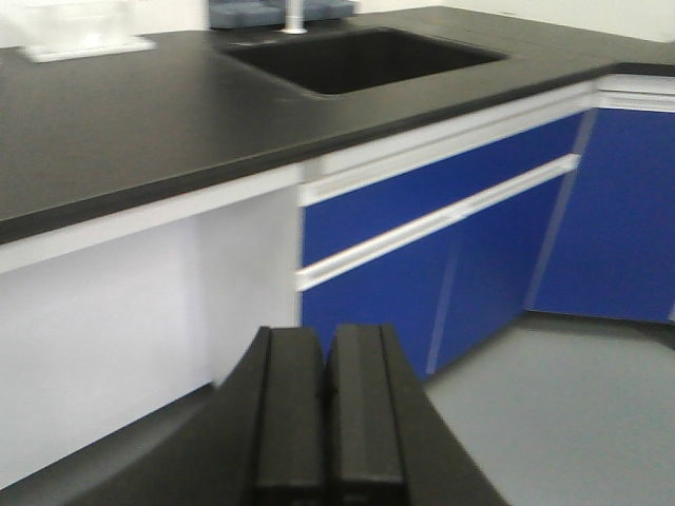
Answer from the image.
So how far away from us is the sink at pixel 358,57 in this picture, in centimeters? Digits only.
123.4
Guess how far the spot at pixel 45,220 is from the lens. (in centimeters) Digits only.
48.5
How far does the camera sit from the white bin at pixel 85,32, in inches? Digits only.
38.5
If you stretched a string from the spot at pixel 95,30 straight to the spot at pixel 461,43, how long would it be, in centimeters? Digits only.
75.0
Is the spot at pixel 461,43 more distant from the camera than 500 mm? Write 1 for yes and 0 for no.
1
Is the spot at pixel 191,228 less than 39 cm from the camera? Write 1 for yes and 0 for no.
0
